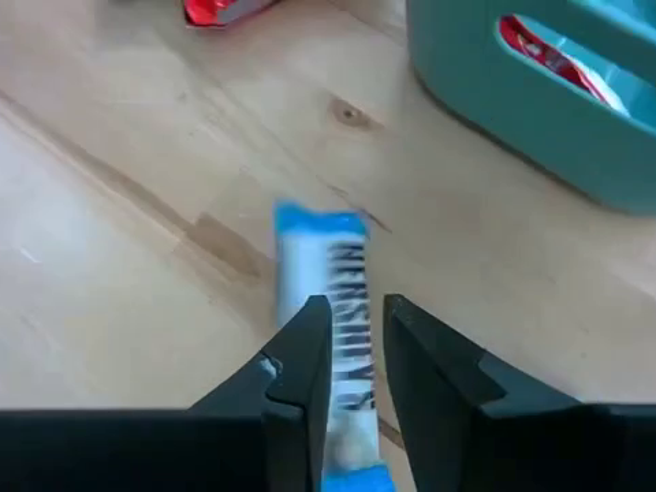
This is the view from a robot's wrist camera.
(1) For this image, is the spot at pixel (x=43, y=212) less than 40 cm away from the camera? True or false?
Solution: True
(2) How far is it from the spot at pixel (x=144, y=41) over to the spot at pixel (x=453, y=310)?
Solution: Around 15.9 cm
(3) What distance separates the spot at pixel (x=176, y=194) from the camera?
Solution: Around 16.3 cm
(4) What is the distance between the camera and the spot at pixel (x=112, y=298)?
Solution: Around 15.5 cm
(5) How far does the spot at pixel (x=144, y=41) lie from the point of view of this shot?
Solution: Around 17.9 cm
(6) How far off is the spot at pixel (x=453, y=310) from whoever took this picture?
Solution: Around 14.8 cm
